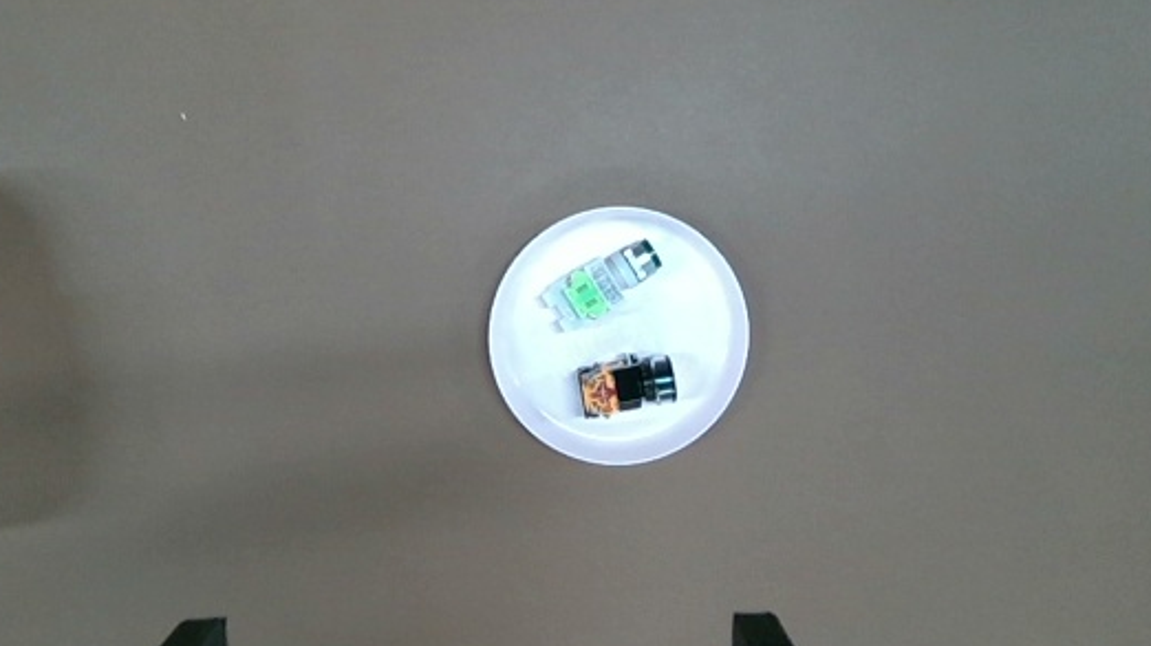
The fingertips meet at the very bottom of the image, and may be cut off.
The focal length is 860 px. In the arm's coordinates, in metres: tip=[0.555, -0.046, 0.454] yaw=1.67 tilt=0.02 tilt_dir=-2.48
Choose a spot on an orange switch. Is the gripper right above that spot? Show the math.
Orange switch: pixel (622, 386)
Spot straight below the gripper: (522, 341)
Error right in the image ~ 0.070 m
Error up in the image ~ -0.029 m
Image right, in the arm's axes = (cos(yaw), sin(yaw)) = (cos(1.67), sin(1.67)) = (-0.099, 0.995)
Image up, in the arm's axes = (-sin(yaw), cos(yaw)) = (-0.995, -0.099)
Move = error right * image right + error up * image up = 0.070 * (-0.099, 0.995) + (-0.029) * (-0.995, -0.099) = (0.022, 0.073) m
Target = tip + move = (0.555, -0.046) + (0.022, 0.073) = (0.577, 0.027) m
Length of the move = sqrt(0.022**2 + 0.073**2) = 0.076 m
Lined up (within 0.02 m)? 0.076 >= 0.02, so no
